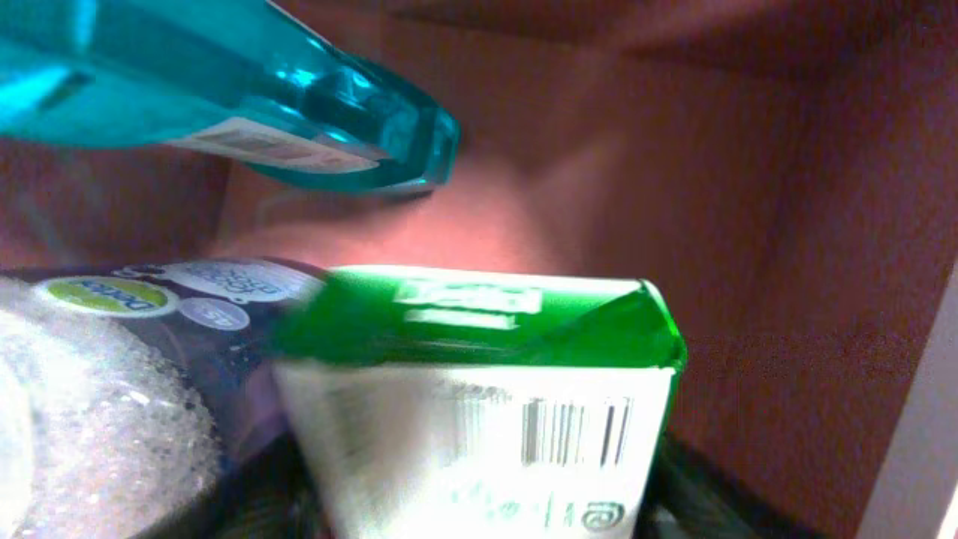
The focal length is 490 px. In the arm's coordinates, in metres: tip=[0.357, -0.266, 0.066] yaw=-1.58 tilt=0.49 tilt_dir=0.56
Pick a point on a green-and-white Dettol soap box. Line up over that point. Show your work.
Green-and-white Dettol soap box: pixel (481, 384)
Where the gripper would land: (476, 442)
Gap right in the image ≈ 0.009 m
Gap up in the image ≈ 0.020 m
Image right, in the arm's axes = (cos(yaw), sin(yaw)) = (cos(-1.58), sin(-1.58)) = (-0.009, -1.000)
Image up, in the arm's axes = (-sin(yaw), cos(yaw)) = (1.000, -0.009)
Move = gap right * image right + gap up * image up = 0.009 * (-0.009, -1.000) + 0.020 * (1.000, -0.009) = (0.020, -0.009) m
Target = tip + move = (0.357, -0.266) + (0.020, -0.009) = (0.377, -0.275) m
Length of the move = sqrt(0.020^2 + (-0.009)^2) = 0.022 m
Lined up already (within 0.02 m)? 0.022 >= 0.02, so no
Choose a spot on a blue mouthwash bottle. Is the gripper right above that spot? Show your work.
Blue mouthwash bottle: pixel (204, 75)
Where the gripper would land: (476, 442)
Gap right in the image ≈ -0.031 m
Gap up in the image ≈ 0.063 m
Image right, in the arm's axes = (cos(yaw), sin(yaw)) = (cos(-1.58), sin(-1.58)) = (-0.009, -1.000)
Image up, in the arm's axes = (-sin(yaw), cos(yaw)) = (1.000, -0.009)
Move = gap right * image right + gap up * image up = -0.031 * (-0.009, -1.000) + 0.063 * (1.000, -0.009) = (0.063, 0.030) m
Target = tip + move = (0.357, -0.266) + (0.063, 0.030) = (0.420, -0.236) m
Length of the move = sqrt(0.063^2 + 0.030^2) = 0.070 m
Lined up (within 0.02 m)? 0.070 >= 0.02, so no
